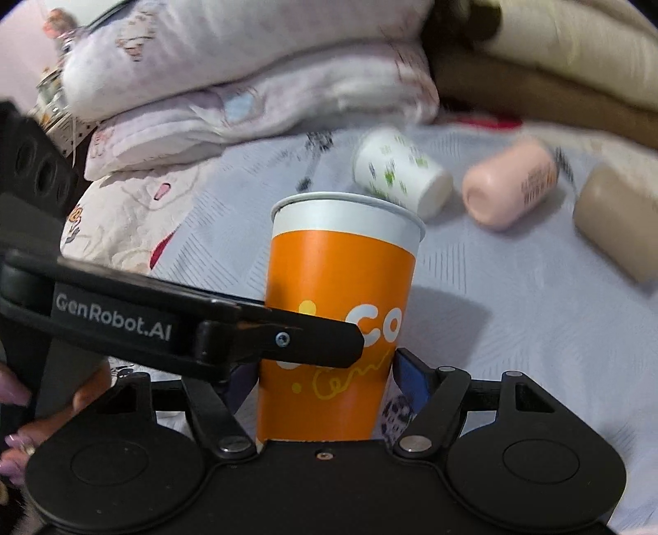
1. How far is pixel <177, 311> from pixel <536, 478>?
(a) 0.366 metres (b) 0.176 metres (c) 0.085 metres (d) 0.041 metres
c
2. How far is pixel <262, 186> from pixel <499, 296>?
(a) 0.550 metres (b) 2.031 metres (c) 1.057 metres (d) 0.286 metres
d
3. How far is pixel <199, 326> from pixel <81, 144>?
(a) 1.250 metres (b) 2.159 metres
a
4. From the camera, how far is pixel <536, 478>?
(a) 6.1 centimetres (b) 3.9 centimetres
b
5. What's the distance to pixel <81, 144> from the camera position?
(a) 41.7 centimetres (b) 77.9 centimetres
b
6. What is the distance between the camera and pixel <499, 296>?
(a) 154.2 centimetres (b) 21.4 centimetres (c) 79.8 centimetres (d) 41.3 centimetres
b
